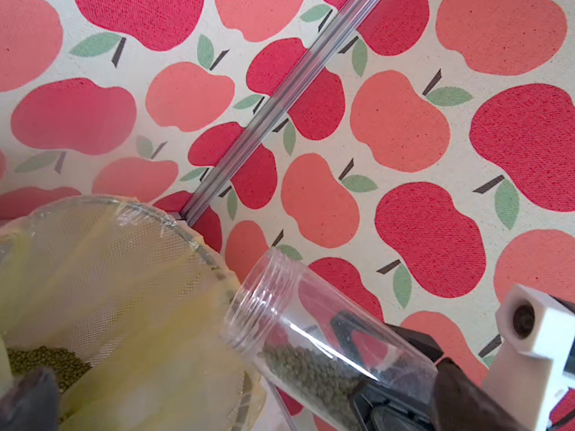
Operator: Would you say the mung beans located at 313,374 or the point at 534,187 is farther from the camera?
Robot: point at 534,187
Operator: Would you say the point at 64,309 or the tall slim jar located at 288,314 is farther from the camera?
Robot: point at 64,309
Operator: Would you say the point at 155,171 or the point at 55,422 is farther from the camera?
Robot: point at 155,171
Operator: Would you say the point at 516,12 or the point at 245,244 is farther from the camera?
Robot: point at 245,244
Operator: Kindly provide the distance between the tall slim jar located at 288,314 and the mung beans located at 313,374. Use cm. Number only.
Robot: 3.2
